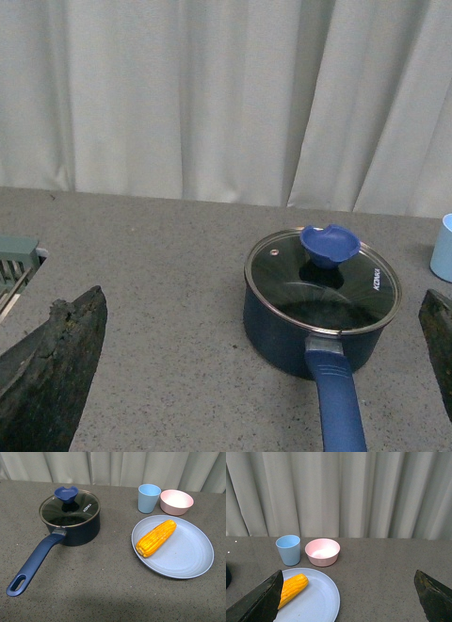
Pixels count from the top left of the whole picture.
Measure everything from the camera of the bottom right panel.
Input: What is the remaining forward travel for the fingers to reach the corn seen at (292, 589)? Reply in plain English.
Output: Close to 203 millimetres.
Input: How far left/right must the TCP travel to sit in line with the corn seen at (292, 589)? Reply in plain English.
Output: My estimate is 109 millimetres to the left.
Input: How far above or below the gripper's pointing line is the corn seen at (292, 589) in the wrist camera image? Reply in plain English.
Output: Should be 240 millimetres down.
